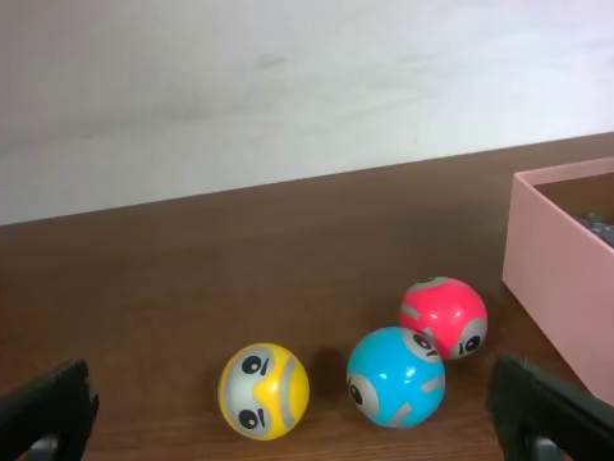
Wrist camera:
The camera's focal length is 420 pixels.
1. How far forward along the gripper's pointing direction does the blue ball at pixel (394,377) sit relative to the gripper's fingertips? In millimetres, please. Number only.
103
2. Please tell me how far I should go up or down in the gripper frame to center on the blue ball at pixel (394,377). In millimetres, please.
104 down
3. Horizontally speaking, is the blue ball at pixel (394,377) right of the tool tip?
Yes
